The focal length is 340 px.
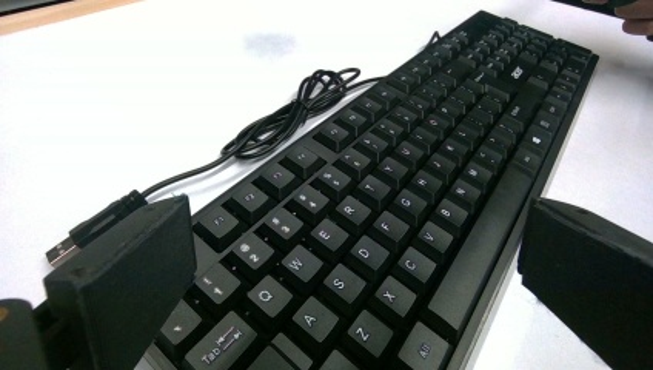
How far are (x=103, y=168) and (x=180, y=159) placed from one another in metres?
0.042

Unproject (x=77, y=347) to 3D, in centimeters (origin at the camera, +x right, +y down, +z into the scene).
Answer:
(-4.2, 2.7, 5.6)

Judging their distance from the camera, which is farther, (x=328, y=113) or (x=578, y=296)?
(x=328, y=113)

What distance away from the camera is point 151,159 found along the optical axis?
200mm

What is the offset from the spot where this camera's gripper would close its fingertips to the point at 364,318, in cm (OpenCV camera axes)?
(0.5, 4.5, 1.7)

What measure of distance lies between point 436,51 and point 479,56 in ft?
0.128

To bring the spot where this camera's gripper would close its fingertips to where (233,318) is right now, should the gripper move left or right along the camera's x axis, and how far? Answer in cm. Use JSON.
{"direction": "left", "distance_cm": 4.4}

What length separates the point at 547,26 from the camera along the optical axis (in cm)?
40.6

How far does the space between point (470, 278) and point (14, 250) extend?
0.209 meters

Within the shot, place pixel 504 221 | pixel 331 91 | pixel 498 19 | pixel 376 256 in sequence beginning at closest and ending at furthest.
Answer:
pixel 376 256, pixel 504 221, pixel 331 91, pixel 498 19

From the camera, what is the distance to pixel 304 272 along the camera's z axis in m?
0.139

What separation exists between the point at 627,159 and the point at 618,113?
0.222 ft

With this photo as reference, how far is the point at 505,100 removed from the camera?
24.9 cm

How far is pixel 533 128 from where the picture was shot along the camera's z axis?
0.747ft

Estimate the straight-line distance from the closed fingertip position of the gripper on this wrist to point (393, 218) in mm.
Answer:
55

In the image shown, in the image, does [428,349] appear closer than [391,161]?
Yes

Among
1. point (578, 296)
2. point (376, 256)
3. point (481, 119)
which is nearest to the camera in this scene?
point (578, 296)

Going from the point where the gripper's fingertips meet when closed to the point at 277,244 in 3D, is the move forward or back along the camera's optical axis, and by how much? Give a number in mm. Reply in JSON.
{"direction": "forward", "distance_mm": 36}

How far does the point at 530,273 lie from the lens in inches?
3.08

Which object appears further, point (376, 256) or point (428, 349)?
point (376, 256)

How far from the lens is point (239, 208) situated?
15.8cm

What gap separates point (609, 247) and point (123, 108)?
10.33 inches

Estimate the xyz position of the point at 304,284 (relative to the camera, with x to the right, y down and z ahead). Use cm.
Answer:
(-0.9, 4.0, 13.6)

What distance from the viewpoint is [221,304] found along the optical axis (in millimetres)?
127

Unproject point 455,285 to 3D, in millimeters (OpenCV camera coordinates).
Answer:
(56, 44, 144)

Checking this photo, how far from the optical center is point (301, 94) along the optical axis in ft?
0.796

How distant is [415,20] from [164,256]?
389mm
